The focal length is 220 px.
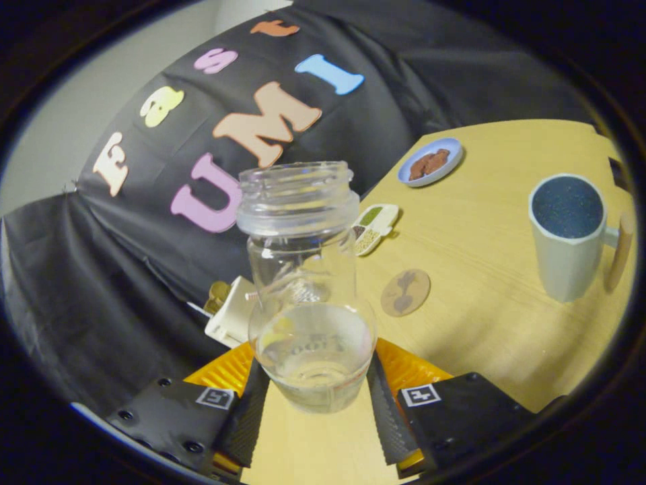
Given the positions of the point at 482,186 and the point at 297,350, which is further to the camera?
the point at 482,186

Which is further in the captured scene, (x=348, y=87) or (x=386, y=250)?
(x=348, y=87)

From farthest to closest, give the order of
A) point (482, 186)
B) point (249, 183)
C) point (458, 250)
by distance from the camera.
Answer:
point (482, 186) → point (458, 250) → point (249, 183)

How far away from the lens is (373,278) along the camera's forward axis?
0.38 meters

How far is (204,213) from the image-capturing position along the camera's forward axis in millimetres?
725

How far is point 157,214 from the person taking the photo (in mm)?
691

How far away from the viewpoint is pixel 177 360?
62.7cm

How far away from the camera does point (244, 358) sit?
0.337 ft

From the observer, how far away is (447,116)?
703 millimetres

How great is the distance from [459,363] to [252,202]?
0.828ft

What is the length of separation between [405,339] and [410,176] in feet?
1.50

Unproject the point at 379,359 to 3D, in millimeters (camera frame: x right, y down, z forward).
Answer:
(32, 74, 103)

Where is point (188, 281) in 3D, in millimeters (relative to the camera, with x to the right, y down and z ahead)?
(-565, 181, 793)

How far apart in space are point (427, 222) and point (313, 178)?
364 mm

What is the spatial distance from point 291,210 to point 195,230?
0.82 metres

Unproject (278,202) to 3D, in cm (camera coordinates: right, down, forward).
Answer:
(-1.4, -1.5, 6.9)

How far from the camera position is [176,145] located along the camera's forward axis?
0.62 m

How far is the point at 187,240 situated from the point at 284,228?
847 millimetres

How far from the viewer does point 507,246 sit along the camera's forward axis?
21.7 cm

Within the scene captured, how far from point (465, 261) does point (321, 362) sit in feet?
0.87

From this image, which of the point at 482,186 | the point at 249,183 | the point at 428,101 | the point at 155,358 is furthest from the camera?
the point at 428,101

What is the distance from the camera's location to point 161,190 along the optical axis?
666 millimetres

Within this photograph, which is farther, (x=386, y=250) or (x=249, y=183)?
(x=386, y=250)
